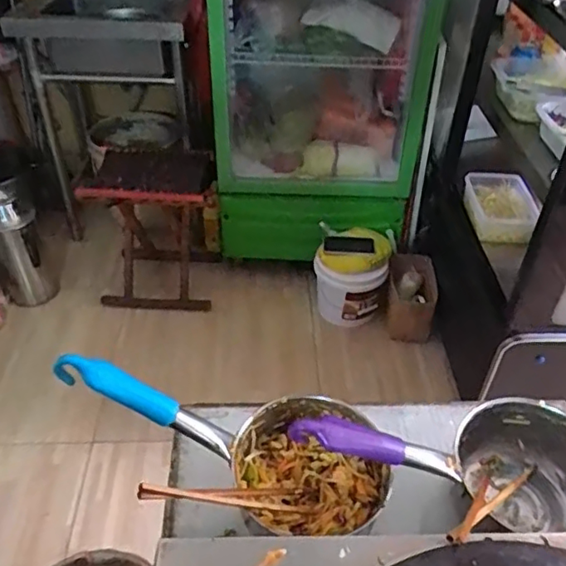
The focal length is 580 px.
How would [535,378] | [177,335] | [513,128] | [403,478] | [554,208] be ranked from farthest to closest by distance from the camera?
[177,335] → [513,128] → [535,378] → [554,208] → [403,478]

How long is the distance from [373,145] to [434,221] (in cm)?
40.3

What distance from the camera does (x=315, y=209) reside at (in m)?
1.85

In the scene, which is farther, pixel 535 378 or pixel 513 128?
pixel 513 128

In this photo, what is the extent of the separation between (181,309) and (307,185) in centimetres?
55.2

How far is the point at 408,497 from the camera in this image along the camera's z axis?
2.370 feet

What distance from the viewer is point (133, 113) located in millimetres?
1968

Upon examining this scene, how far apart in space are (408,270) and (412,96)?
52.0cm

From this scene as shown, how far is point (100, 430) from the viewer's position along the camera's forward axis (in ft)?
4.78

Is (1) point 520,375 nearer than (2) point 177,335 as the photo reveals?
Yes

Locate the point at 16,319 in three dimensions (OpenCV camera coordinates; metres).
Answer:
(-0.796, 0.110, 1.728)

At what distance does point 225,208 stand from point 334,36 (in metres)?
0.59

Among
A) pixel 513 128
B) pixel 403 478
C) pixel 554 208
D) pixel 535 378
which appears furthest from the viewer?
pixel 513 128

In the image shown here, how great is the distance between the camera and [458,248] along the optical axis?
1.71 meters

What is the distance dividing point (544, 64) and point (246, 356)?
1.17m

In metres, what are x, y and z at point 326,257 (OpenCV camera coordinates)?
(0.130, -0.076, 1.727)

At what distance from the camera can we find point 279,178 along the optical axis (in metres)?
1.77

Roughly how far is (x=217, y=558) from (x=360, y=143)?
1706mm

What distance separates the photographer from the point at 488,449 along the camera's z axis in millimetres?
676

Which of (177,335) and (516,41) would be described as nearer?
(516,41)

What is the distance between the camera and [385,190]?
1.77 metres

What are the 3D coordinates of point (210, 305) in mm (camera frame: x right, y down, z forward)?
(-229, 72, 1829)

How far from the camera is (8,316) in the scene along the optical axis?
1749 mm
